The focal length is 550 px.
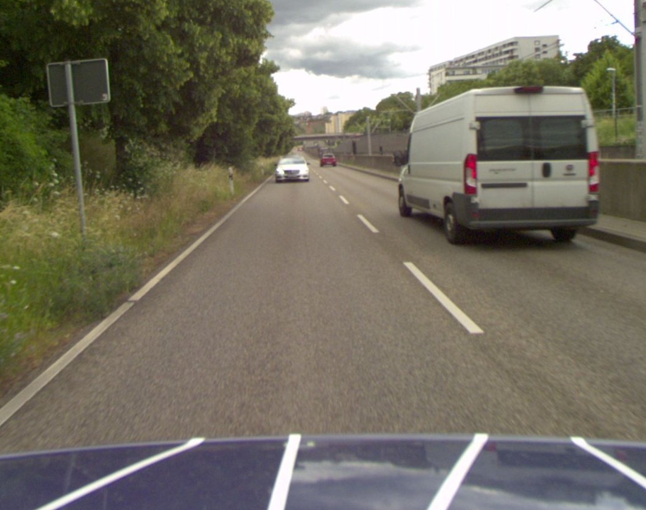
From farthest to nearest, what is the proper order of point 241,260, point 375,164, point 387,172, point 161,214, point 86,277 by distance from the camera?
point 375,164 → point 387,172 → point 161,214 → point 241,260 → point 86,277

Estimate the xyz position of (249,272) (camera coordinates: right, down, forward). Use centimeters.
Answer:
(-111, 22, 818)

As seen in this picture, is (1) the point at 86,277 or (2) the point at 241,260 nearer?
(1) the point at 86,277

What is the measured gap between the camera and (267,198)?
66.2 feet

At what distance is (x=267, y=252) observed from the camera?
9.68 meters

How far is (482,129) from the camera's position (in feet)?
24.5

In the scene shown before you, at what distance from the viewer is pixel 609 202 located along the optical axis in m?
6.87

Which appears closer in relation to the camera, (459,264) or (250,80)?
(459,264)

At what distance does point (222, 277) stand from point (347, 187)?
59.3ft

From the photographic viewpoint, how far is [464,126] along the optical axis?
828 centimetres

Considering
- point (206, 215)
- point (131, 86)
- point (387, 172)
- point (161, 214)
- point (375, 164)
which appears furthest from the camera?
point (375, 164)

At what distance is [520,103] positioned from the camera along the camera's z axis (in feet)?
21.8

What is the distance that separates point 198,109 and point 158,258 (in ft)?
21.9

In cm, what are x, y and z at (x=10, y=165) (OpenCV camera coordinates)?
(-531, -150, 894)

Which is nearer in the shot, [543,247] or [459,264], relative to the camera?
[543,247]

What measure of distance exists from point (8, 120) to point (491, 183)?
7.95 meters

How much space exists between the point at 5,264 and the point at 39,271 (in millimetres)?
405

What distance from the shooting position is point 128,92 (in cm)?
1225

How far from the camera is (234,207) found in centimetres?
1786

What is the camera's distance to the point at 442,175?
9348 mm

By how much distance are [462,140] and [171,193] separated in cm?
1105

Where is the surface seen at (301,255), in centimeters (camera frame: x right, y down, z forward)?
(-39, -3, 942)

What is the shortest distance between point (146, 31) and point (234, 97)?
14.4 metres
